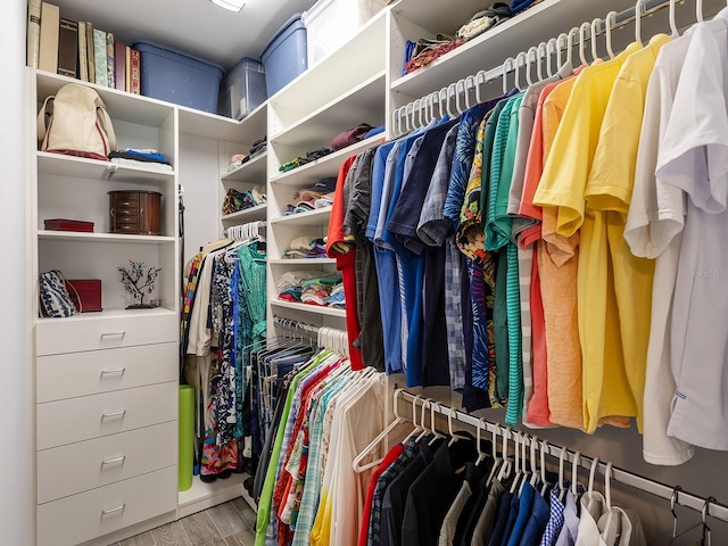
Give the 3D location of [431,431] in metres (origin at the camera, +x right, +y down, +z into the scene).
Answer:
(0.22, 0.51, 1.27)

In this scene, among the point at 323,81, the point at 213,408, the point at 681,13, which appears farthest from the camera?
the point at 213,408

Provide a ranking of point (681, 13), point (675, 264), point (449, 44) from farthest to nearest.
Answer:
point (449, 44) → point (681, 13) → point (675, 264)

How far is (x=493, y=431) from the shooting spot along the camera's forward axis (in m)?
1.07

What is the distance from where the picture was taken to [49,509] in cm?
180

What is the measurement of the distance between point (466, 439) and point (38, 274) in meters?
2.06

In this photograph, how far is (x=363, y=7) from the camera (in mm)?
1605

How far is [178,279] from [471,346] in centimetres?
180

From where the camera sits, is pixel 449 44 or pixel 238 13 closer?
pixel 449 44

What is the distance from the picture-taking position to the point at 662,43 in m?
0.74

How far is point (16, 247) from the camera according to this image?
3.72ft

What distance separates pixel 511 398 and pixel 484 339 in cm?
13

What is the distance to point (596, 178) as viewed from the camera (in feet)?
2.23

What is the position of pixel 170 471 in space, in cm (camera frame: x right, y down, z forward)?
(-105, 107, 214)

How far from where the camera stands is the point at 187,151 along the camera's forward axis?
266cm

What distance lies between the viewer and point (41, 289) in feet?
6.10

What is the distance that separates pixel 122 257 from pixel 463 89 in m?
2.19

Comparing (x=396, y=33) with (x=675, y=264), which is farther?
(x=396, y=33)

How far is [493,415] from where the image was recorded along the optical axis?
132cm

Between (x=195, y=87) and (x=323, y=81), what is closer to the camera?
(x=323, y=81)

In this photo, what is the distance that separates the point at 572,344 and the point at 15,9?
1.79 meters

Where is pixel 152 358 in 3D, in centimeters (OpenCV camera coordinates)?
(-110, 45, 207)

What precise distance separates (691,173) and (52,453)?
2.46 meters
